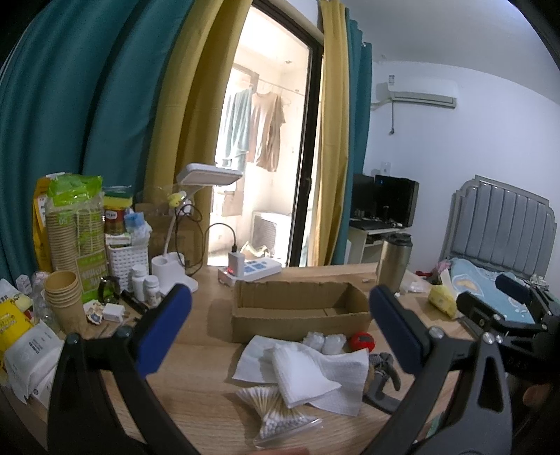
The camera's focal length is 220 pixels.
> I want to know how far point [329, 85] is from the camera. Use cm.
106 cm
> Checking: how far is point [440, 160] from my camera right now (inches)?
67 in
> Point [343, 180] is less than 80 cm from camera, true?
No
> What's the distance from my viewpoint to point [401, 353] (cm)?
7 cm
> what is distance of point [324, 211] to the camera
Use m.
1.19 m
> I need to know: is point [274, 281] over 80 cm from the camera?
No
